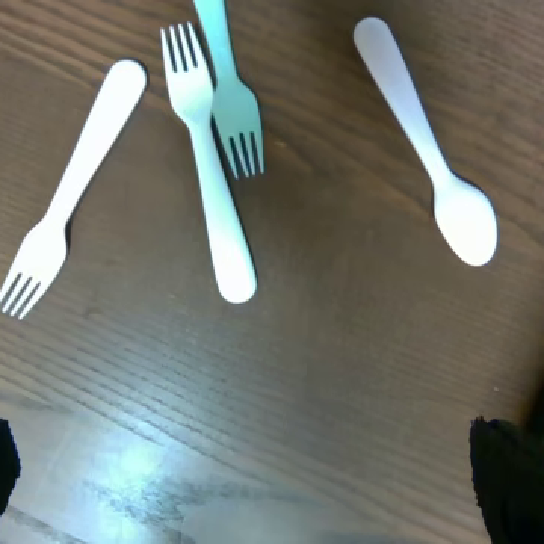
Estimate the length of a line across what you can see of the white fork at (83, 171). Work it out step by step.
Actual size ≈ 16.3 cm
Edges: (12, 314), (137, 64)
Size in pixels = sqrt((137 - 12)^2 + (314 - 64)^2) = 280 px
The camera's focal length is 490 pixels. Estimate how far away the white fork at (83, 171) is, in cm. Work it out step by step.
Distance = focal length * actual size / size in pixels = 490 * 16.3 / 280 = 28.5 cm
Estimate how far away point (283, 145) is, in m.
0.289
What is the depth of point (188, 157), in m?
0.288
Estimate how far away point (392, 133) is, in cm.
29.0
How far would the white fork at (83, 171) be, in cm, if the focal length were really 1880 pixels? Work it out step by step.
Distance = focal length * actual size / size in pixels = 1880 * 16.3 / 280 = 109.4 cm
